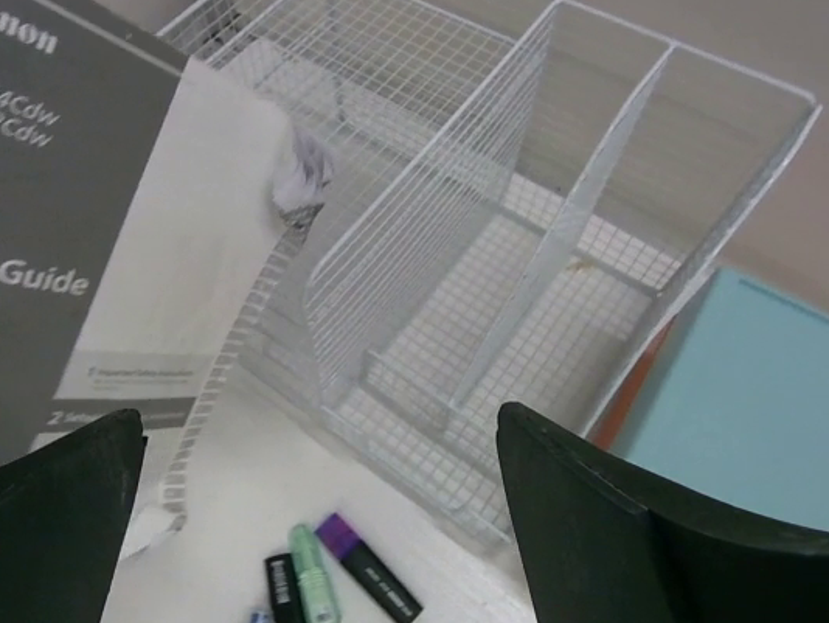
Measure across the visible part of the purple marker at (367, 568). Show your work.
True size ≈ 10.3 cm
Endpoints: (325, 522), (414, 620)
Size in pixels = √((414 - 325)² + (620 - 522)²) = 132 px
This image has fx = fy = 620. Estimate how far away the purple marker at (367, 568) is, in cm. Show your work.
Depth = focal length × true size / size in pixels = 620 × 10.3 / 132 = 48.4 cm
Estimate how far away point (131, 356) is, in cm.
27.4
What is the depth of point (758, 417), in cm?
39.8
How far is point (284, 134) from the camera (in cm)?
26.9
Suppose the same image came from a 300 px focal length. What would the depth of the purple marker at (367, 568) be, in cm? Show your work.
Depth = focal length × true size / size in pixels = 300 × 10.3 / 132 = 23.4 cm
